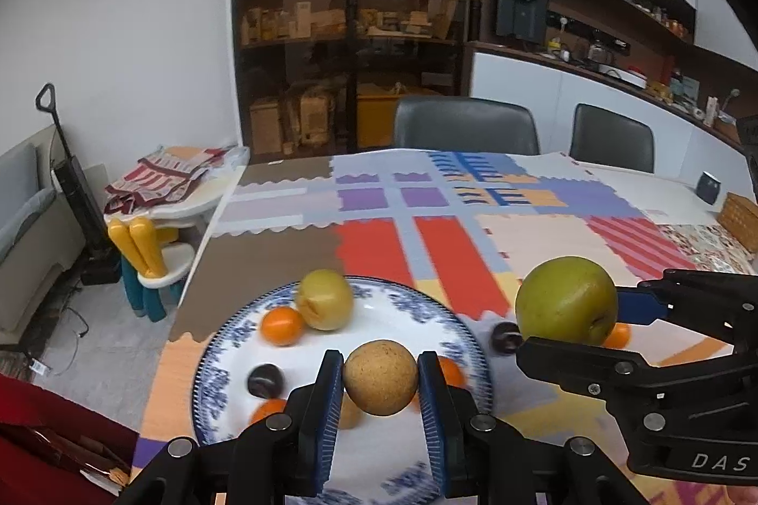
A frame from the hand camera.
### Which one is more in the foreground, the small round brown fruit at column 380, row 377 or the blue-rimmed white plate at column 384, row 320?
The small round brown fruit.

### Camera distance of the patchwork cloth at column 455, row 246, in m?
~0.380 m.

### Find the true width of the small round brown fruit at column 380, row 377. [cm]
~2.6 cm.

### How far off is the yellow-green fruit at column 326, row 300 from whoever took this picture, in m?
~0.247 m.

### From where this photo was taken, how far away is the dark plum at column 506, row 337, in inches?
~9.7 in.

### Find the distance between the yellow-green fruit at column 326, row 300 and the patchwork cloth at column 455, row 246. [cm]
~19.2 cm.

